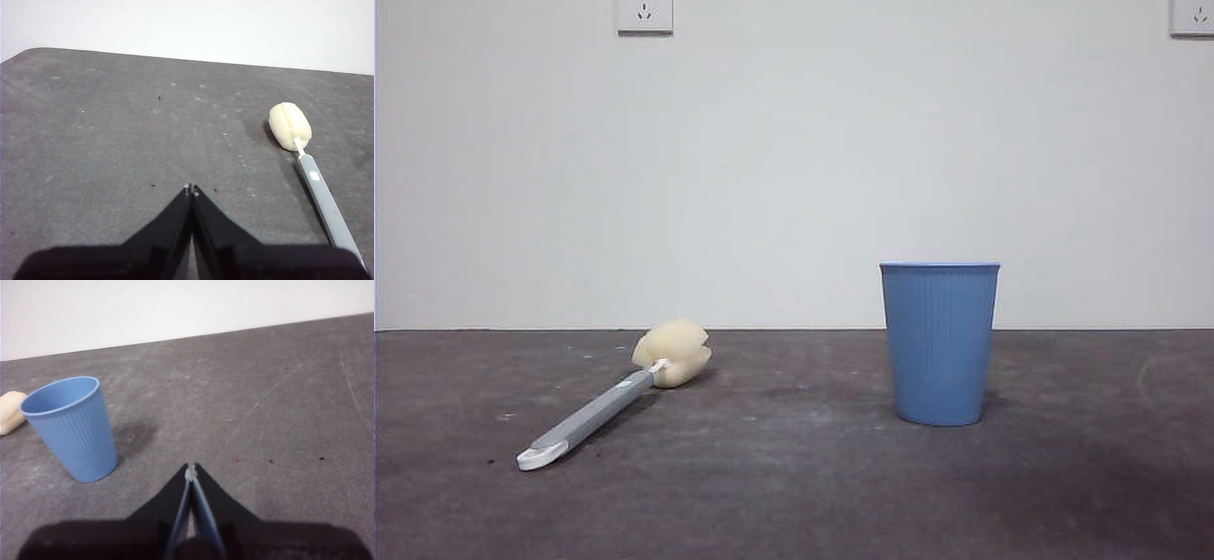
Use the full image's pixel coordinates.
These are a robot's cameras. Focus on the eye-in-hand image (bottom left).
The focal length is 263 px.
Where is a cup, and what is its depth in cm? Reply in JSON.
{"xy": [71, 429], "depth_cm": 27.1}
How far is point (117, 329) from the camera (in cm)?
75.3
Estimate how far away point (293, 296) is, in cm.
64.4
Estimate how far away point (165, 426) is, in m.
0.384
